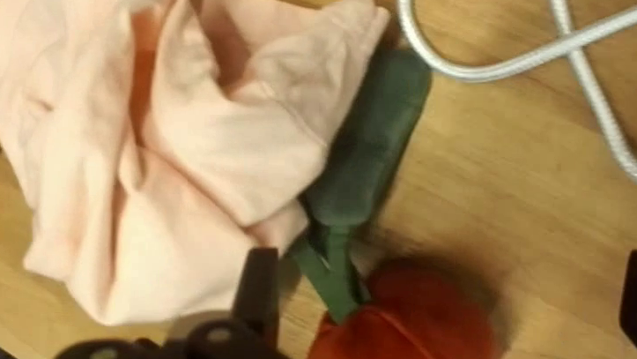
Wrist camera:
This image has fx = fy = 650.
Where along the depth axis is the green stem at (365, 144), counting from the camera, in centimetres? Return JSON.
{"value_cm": 27.5}
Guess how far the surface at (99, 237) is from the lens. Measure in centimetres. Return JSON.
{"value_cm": 24.3}
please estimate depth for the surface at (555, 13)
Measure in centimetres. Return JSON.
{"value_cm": 24.4}
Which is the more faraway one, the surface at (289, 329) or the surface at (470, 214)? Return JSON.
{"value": "surface at (289, 329)"}
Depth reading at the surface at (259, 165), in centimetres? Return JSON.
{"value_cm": 24.3}
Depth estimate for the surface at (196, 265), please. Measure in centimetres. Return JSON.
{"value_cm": 24.0}
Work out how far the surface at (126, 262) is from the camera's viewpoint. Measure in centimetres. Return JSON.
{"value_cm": 24.7}
